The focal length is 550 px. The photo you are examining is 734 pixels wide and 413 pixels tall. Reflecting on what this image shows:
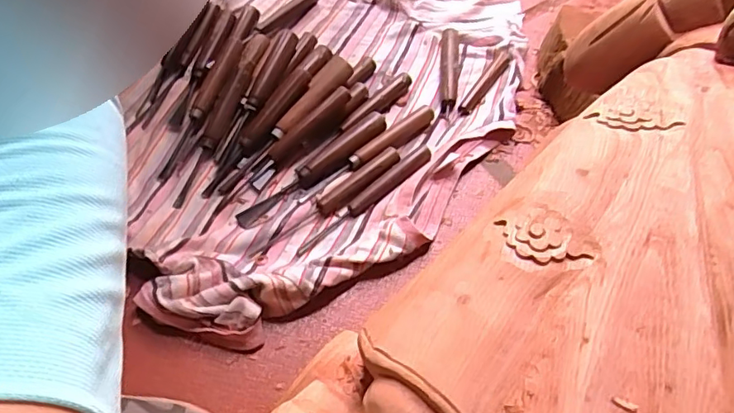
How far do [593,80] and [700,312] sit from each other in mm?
257

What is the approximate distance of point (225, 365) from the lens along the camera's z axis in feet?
1.560

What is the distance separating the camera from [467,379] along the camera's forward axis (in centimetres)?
24.3

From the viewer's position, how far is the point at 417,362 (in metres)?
0.250

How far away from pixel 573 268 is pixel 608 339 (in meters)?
0.038

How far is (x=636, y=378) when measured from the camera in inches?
9.77

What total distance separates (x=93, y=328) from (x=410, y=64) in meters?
0.589

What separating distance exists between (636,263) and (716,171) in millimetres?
85

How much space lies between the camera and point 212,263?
49.8 cm

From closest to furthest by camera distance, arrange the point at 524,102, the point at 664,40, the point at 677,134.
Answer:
the point at 677,134 < the point at 664,40 < the point at 524,102

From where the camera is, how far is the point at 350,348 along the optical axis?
0.336 m

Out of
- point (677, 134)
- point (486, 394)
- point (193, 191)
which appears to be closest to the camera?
point (486, 394)

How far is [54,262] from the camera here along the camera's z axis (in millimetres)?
164

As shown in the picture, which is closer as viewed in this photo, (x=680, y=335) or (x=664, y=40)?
(x=680, y=335)

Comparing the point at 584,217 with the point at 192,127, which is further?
the point at 192,127

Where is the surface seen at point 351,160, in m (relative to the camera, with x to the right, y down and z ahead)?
(-0.016, -0.049, 0.583)

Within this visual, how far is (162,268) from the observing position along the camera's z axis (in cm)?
48.4

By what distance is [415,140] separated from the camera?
24.23 inches

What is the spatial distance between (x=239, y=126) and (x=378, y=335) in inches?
14.91

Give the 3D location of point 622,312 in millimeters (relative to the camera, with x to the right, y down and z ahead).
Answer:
(121, 50, 262)

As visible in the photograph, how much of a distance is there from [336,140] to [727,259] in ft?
1.300

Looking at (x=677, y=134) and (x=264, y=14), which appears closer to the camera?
(x=677, y=134)

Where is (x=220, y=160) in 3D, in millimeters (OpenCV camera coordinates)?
(-153, -48, 576)
